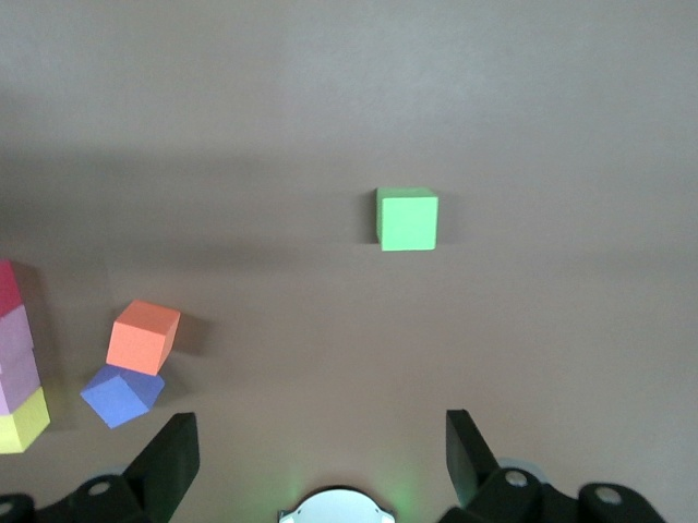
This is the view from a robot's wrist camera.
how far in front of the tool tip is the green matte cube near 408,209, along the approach 12.3in more.
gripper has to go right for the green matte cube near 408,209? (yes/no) yes
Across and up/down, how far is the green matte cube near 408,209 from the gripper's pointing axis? It's 3.0in right and 3.3in up in the gripper's frame.
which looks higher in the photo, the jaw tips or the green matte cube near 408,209 The green matte cube near 408,209 is higher in the photo.
